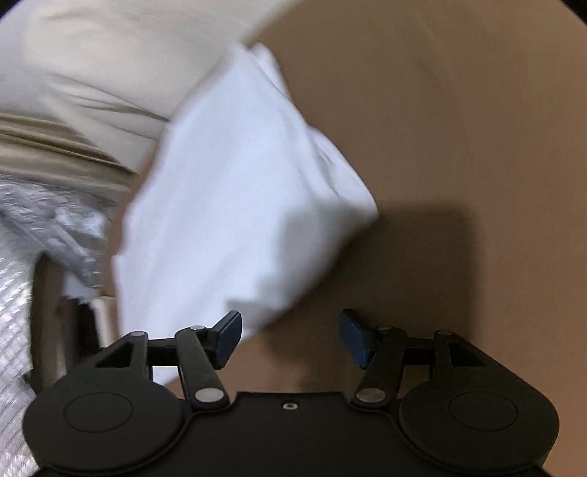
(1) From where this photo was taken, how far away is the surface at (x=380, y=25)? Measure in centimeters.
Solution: Looks like 16.1 cm.
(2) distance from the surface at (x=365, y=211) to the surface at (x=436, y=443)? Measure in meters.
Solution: Roughly 0.130 m in a straight line.
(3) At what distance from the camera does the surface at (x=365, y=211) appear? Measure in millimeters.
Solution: Looks like 153 mm.
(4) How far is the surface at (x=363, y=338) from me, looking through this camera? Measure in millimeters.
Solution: Roughly 97 mm.
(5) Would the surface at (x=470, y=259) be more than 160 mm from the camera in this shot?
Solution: No.
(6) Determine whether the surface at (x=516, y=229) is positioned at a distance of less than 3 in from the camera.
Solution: No.
